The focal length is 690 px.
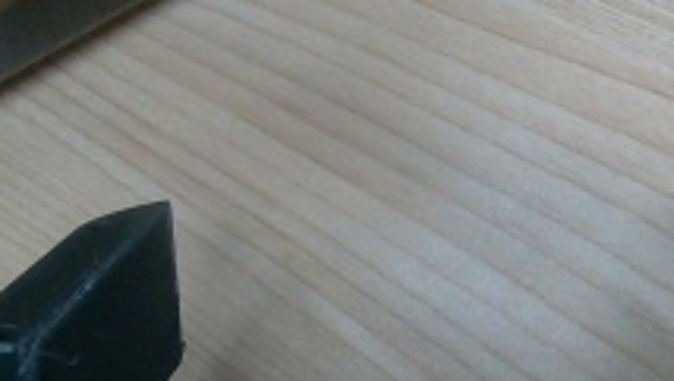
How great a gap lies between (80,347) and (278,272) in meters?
0.05

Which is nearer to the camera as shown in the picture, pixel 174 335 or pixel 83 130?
pixel 174 335

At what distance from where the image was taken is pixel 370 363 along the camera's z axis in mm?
107

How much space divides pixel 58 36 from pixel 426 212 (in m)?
0.08

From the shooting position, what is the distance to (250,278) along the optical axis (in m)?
0.12

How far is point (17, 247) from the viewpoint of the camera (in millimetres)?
125

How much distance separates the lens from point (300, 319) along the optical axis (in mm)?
113

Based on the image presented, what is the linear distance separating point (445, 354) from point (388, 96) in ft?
0.17

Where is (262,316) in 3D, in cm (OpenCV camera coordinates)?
(-1.2, 2.1, 11.4)

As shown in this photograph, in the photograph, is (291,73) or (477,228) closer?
(477,228)

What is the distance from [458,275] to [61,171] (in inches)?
3.02

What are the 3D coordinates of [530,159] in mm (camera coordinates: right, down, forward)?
(35, -6, 123)

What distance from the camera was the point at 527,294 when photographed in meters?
0.11

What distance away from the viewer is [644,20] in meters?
0.14

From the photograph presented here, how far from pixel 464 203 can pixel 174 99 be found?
6.1 cm

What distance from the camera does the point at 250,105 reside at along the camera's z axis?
0.444ft

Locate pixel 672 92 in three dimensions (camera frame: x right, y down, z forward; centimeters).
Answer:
(6.4, -1.9, 12.6)

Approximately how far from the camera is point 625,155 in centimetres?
12.1

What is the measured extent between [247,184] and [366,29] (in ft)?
0.14

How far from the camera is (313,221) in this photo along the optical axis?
12.1 cm
